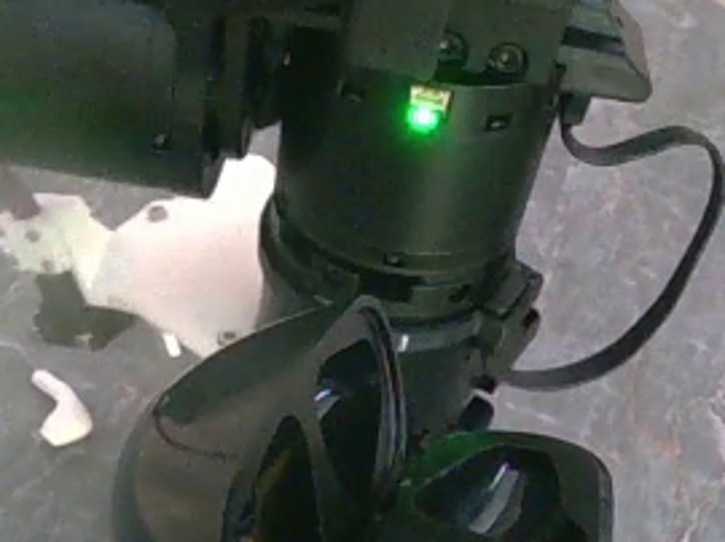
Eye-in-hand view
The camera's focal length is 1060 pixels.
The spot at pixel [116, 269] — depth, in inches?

11.6 inches, roughly.

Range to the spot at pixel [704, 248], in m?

It's 0.500 meters away.

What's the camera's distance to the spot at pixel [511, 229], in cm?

I'd say 22.7 centimeters.

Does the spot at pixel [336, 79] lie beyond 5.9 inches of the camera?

Yes.

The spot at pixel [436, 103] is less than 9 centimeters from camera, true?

No.

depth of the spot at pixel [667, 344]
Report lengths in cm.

Somewhere near 44.9 centimeters.

